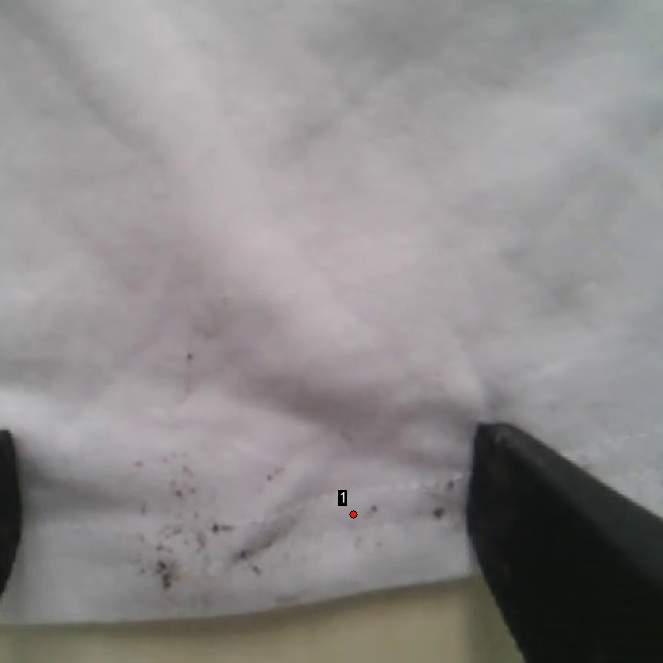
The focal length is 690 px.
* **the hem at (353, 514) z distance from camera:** 121mm
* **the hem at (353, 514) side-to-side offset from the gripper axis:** right by 19mm
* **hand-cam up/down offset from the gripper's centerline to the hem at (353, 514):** down by 7mm
